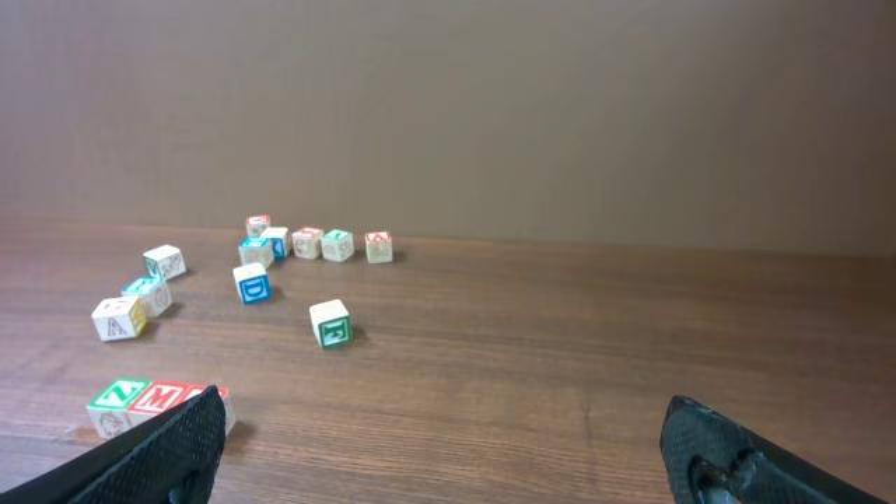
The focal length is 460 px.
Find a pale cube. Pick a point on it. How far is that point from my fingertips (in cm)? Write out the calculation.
Where the fingertips would meet: pixel (442, 417), depth ~ 9.5 cm
Pale cube: pixel (331, 322), depth ~ 40.8 cm
Ahead = object depth - fingertip depth = 40.8 - 9.5 = 31.3 cm
Right of the fingertips ~ -10.1 cm
Down from the fingertips ~ 3.0 cm
Distance = sqrt(ahead**2 + right**2 + down**2) = sqrt(31.3**2 + (-10.1)**2 + 3.0**2) = 33.0 cm
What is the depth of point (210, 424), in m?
0.09
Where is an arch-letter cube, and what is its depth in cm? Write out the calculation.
Pixel: (249, 275)
Edge pixels: (247, 264), (258, 302)
Span in pixels = sqrt((258 - 247)**2 + (302 - 264)**2) = 40 px
Actual span ~ 4.2 cm
Distance from the camera = focal length * actual span / span in pixels = 460 * 4.2 / 40 = 48.3 cm
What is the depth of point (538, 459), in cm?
30.6
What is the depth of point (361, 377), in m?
0.38
